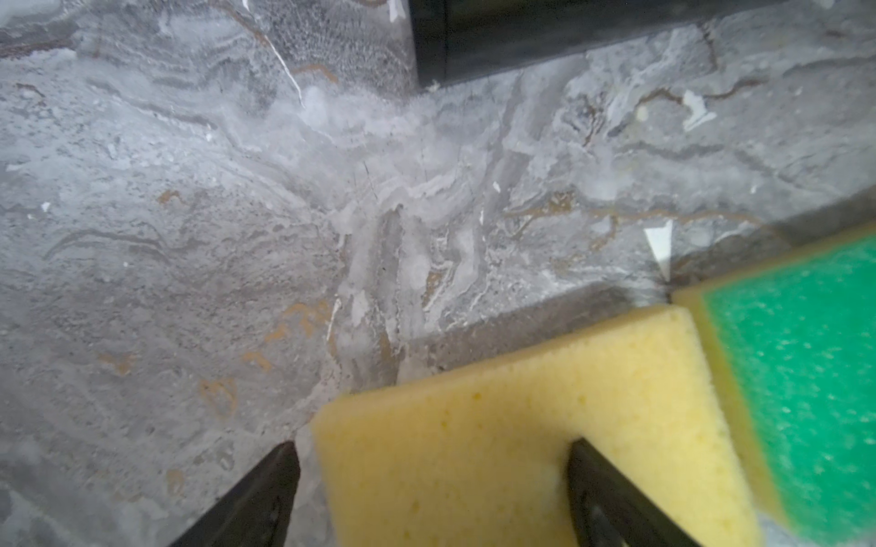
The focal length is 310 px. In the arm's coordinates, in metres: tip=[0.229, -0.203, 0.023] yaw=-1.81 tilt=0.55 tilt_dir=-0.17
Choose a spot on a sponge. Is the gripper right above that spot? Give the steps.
Sponge: pixel (442, 454)
Spot straight below the gripper: (430, 453)
Offset right in the image ≈ 0.003 m
Offset up in the image ≈ 0.003 m
Image right, in the arm's axes = (cos(yaw), sin(yaw)) = (cos(-1.81), sin(-1.81)) = (-0.237, -0.972)
Image up, in the arm's axes = (-sin(yaw), cos(yaw)) = (0.972, -0.237)
Move = offset right · image right + offset up · image up = 0.003 · (-0.237, -0.972) + 0.003 · (0.972, -0.237) = (0.002, -0.004) m
New position = tip + move = (0.229, -0.203) + (0.002, -0.004) = (0.231, -0.207) m
Length of the move = √(0.002² + (-0.004)²) = 0.004 m
Lined up (within 0.02 m)? 0.004 < 0.02, so yes
